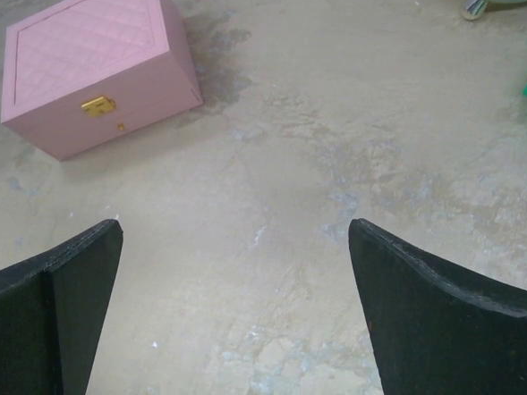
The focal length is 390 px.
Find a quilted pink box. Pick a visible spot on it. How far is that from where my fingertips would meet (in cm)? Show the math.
Where the fingertips would meet: pixel (233, 226), depth ≈ 15.0 cm
Quilted pink box: pixel (100, 77), depth ≈ 44.3 cm
Ahead = object depth - fingertip depth = 44.3 - 15.0 = 29.3 cm
Right of the fingertips ≈ -15.6 cm
Down from the fingertips ≈ -14.1 cm
Straight-line distance = √(ahead² + right² + down²) = √(29.3² + (-15.6)² + (-14.1)²) = 36.1 cm
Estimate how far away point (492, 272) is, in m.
0.353
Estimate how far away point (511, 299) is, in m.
0.073
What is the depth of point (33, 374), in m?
0.086
